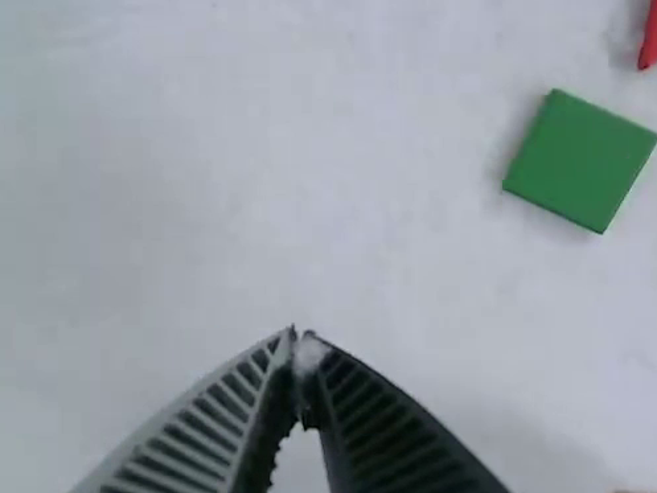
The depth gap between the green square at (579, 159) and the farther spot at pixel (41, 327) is 6 cm.
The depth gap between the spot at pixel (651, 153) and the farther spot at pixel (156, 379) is 6 cm.
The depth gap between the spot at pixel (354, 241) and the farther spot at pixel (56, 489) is 5 cm.
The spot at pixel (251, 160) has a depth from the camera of 22 cm.
